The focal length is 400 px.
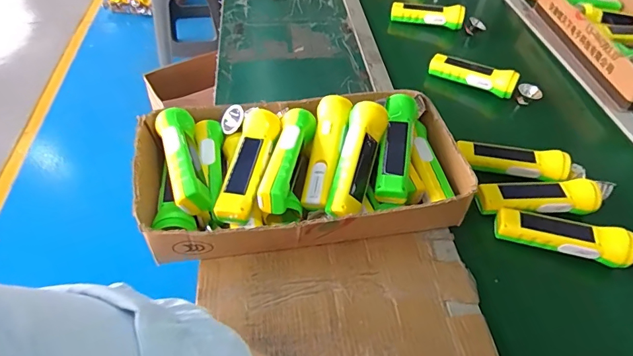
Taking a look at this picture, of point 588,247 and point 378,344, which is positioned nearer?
point 378,344

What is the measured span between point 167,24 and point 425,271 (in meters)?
1.542

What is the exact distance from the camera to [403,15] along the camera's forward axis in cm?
93.7

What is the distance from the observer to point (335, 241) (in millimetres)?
534

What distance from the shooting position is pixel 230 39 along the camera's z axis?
853mm

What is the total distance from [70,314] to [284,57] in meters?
0.707

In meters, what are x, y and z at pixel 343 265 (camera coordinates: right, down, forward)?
(0.035, 0.112, 0.517)

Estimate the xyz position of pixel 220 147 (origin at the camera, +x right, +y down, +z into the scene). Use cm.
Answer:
(-13.9, -4.3, 58.1)

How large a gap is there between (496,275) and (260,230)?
0.318 meters

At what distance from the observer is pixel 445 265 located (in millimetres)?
524

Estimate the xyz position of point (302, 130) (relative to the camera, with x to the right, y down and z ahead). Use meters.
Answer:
(-0.019, -0.065, 0.547)

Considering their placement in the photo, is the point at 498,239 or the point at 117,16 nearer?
the point at 498,239

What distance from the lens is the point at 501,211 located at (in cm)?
55.9

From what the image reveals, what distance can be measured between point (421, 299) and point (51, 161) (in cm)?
166.4

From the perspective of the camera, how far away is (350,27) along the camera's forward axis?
90.5 centimetres

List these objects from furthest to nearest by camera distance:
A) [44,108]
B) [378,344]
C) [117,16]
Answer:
1. [117,16]
2. [44,108]
3. [378,344]

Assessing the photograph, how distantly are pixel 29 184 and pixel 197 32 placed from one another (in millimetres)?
1046

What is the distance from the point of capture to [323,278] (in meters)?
0.502

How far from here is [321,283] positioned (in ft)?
1.634

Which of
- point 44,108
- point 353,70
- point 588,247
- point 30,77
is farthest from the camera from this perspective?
point 30,77

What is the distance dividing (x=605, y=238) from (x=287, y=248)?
41.4cm

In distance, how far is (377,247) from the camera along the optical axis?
0.534 metres
